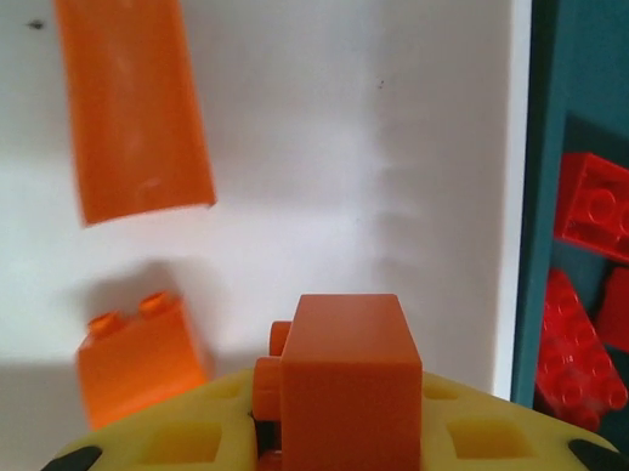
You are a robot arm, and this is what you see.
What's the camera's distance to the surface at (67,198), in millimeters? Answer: About 144 mm
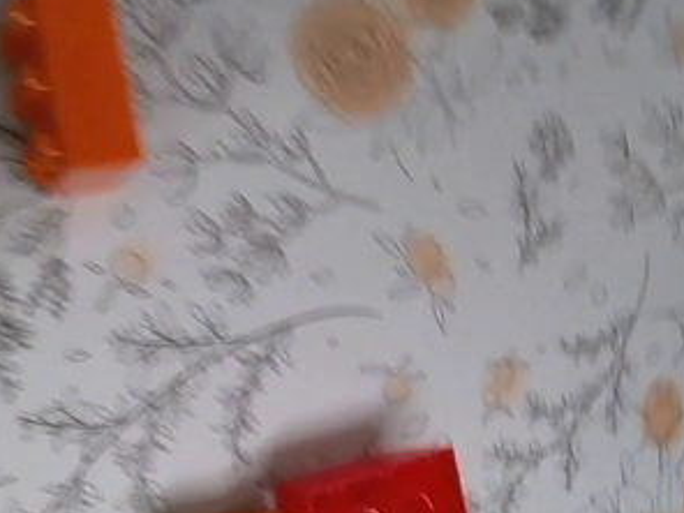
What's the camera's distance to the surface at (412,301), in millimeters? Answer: About 282 mm
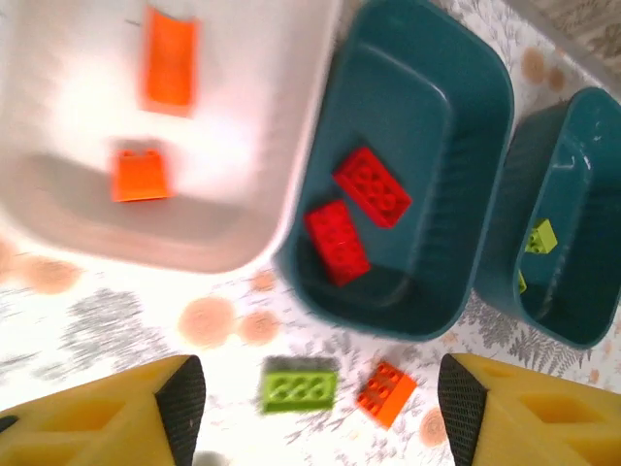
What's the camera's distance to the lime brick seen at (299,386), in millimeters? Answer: About 304 mm
